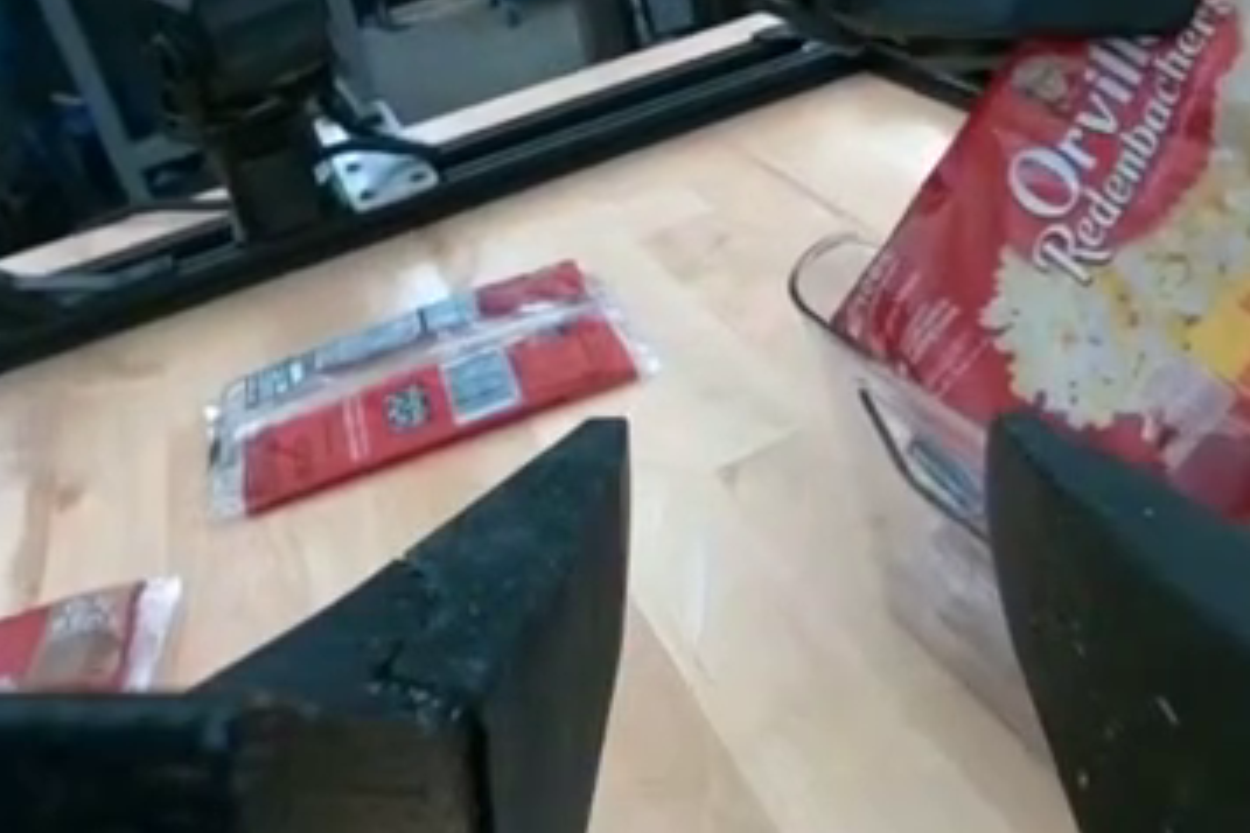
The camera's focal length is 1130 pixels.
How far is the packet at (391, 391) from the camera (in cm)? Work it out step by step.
Real span ≈ 17.5 cm
Edge pixels: (211, 455), (614, 313)
Span in the image = √((614 - 211)² + (455 - 313)²) = 427 px
Depth = focal length · real span / span in the image = 1130 · 17.5 / 427 = 46.3 cm
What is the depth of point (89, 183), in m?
2.542
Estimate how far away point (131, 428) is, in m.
0.500
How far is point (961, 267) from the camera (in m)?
0.250
